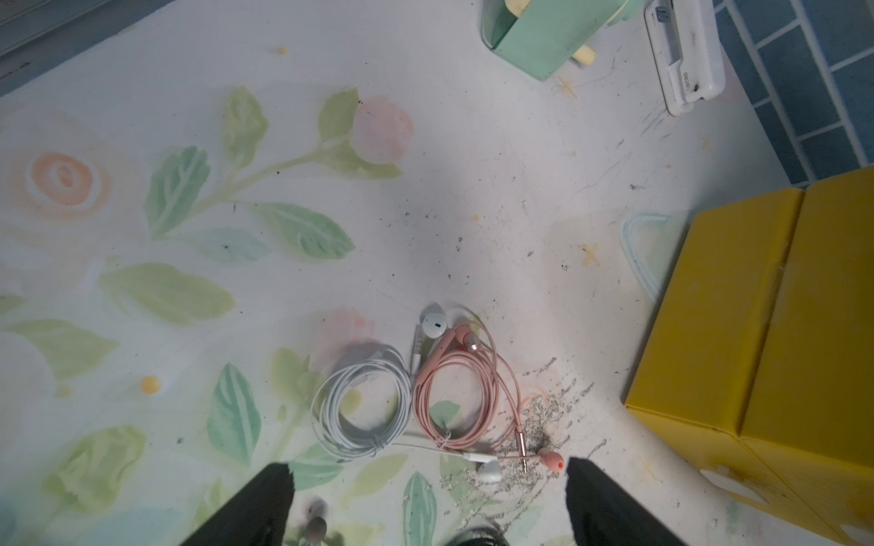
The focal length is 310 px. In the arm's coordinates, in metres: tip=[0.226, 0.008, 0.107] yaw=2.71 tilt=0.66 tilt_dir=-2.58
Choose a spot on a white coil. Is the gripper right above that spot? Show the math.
White coil: at (330, 416)
Going straight down, the gripper lands at: (363, 393)
Error right in the image: about -0.020 m
Error up in the image: about -0.009 m
Image right, in the arm's axes = (cos(yaw), sin(yaw)) = (cos(2.71), sin(2.71)) = (-0.908, 0.418)
Image up, in the arm's axes = (-sin(yaw), cos(yaw)) = (-0.418, -0.908)
Move = error right * image right + error up * image up = -0.020 * (-0.908, 0.418) + (-0.009) * (-0.418, -0.908) = (0.022, 0.000) m
Target = tip + move = (0.226, 0.008) + (0.022, 0.000) = (0.248, 0.008) m
Distance to move = sqrt(0.022^2 + 0.000^2) = 0.022 m
Lined up (within 0.02 m)? 0.022 >= 0.02, so no
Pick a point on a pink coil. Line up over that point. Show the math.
Pink coil: at (466, 363)
Going straight down, the gripper lands at: (363, 393)
Error right in the image: about 0.070 m
Error up in the image: about 0.013 m
Image right, in the arm's axes = (cos(yaw), sin(yaw)) = (cos(2.71), sin(2.71)) = (-0.908, 0.418)
Image up, in the arm's axes = (-sin(yaw), cos(yaw)) = (-0.418, -0.908)
Move = error right * image right + error up * image up = 0.070 * (-0.908, 0.418) + 0.013 * (-0.418, -0.908) = (-0.069, 0.017) m
Target = tip + move = (0.226, 0.008) + (-0.069, 0.017) = (0.157, 0.025) m
Distance to move = sqrt((-0.069)^2 + 0.017^2) = 0.071 m
Lined up before the move (within 0.02 m)? 0.071 >= 0.02, so no
